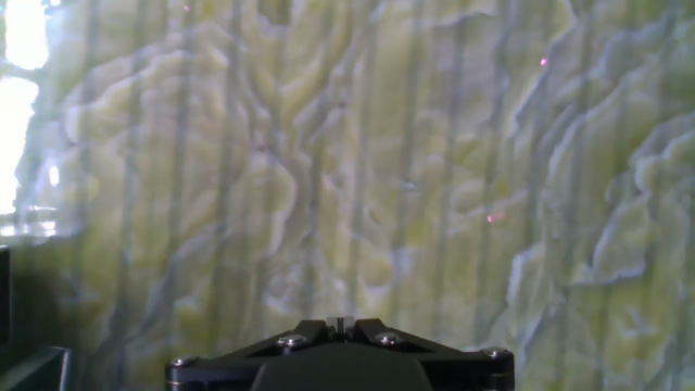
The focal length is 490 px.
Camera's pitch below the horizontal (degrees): 85°
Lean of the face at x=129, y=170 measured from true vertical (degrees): 90°
